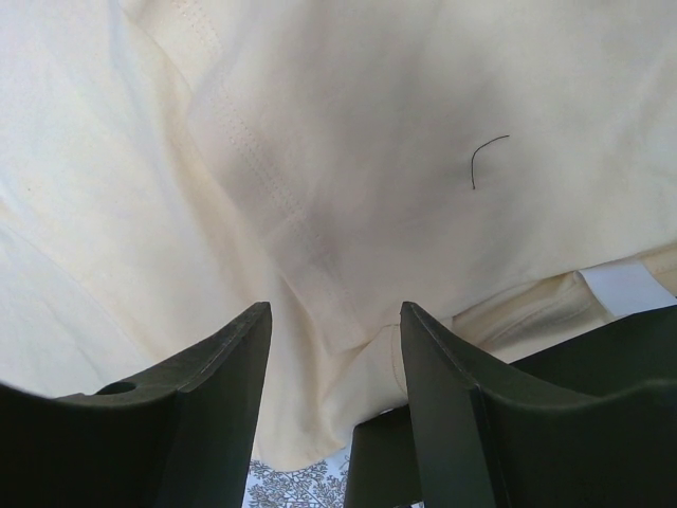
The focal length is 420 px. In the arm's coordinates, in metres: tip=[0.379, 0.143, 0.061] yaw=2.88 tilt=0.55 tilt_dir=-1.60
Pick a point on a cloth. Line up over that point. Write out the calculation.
Cloth: at (209, 158)
Spot straight below the gripper: (350, 267)
Gap right in the picture: about -0.063 m
Gap up in the picture: about 0.048 m
Picture right, in the arm's axes = (cos(yaw), sin(yaw)) = (cos(2.88), sin(2.88)) = (-0.966, 0.259)
Picture up, in the arm's axes = (-sin(yaw), cos(yaw)) = (-0.259, -0.966)
Move = gap right * picture right + gap up * picture up = -0.063 * (-0.966, 0.259) + 0.048 * (-0.259, -0.966) = (0.048, -0.063) m
New position = tip + move = (0.379, 0.143) + (0.048, -0.063) = (0.427, 0.080) m
Length of the move = sqrt(0.048^2 + (-0.063)^2) = 0.079 m
Already lined up (within 0.02 m)? 0.079 >= 0.02, so no
